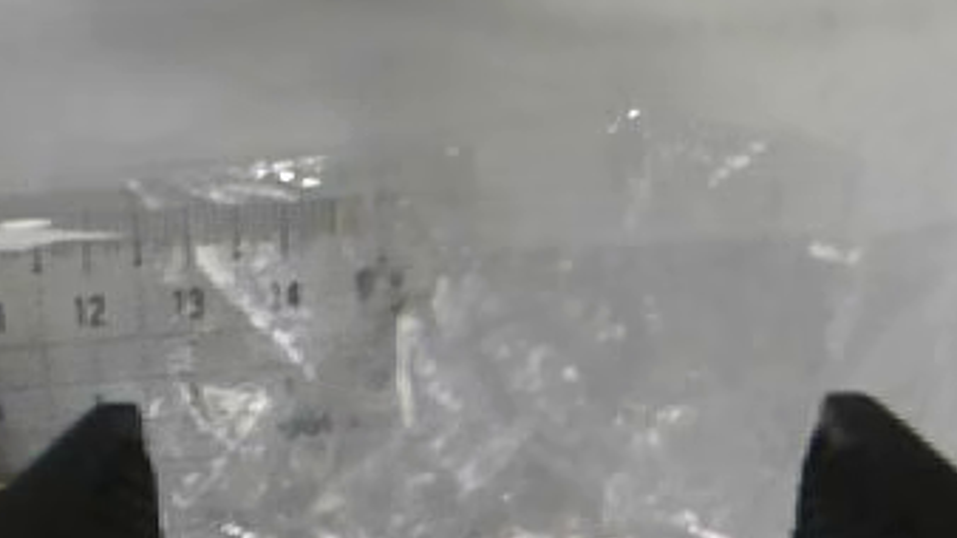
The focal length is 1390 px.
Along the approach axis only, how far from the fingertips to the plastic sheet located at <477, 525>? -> 49 mm.
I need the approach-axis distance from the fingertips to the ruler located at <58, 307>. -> 26 mm.
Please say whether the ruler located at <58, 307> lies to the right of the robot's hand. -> Nope.
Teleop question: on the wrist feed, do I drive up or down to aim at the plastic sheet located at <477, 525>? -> Down.
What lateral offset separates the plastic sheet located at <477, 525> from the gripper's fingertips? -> Right 1 mm.
